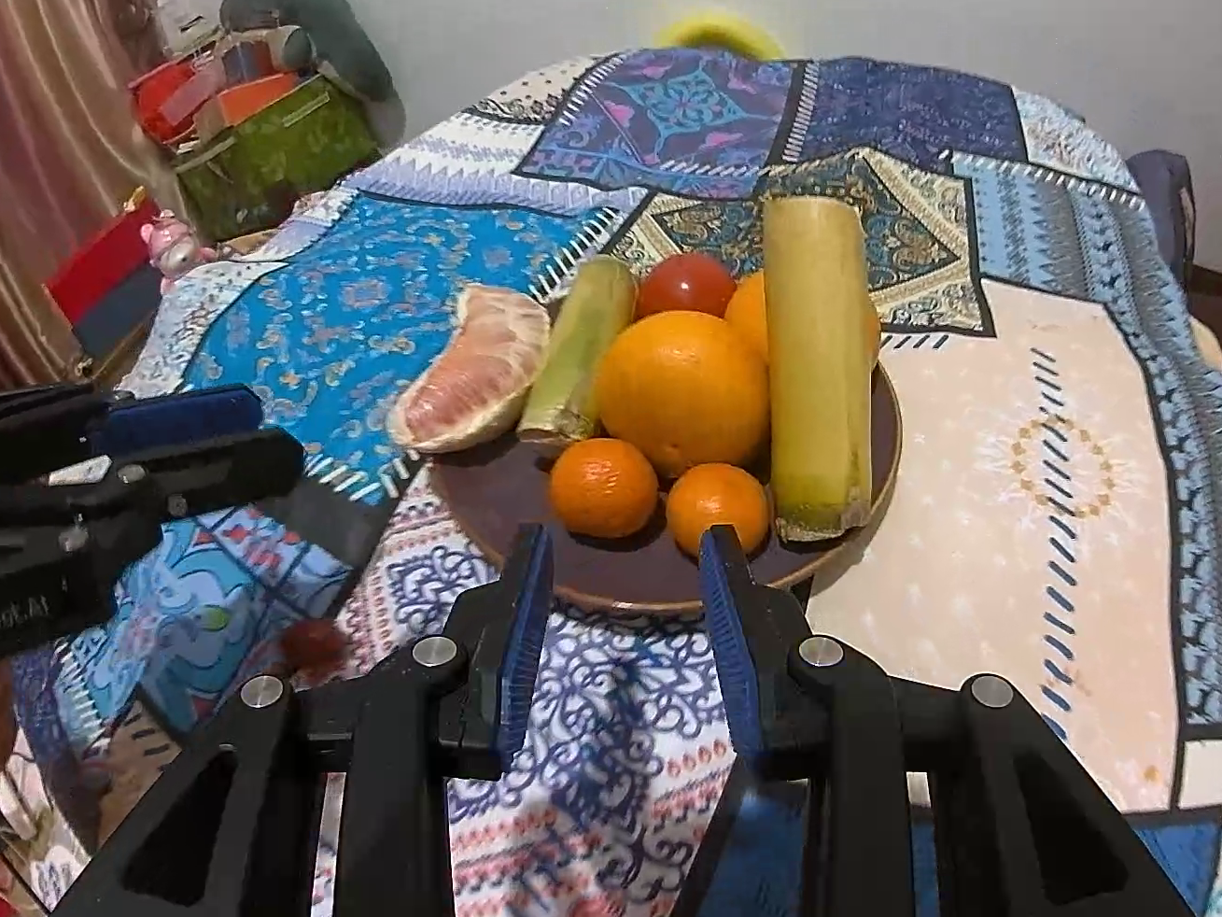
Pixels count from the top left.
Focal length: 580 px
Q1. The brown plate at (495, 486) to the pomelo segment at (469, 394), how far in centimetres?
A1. 3.8 centimeters

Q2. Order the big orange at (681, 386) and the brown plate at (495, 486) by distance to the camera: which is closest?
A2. The big orange, it seems.

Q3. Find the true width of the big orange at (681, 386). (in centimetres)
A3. I'd put it at 5.9 centimeters.

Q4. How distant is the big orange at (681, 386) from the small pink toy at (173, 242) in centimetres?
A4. Just about 94.9 centimeters.

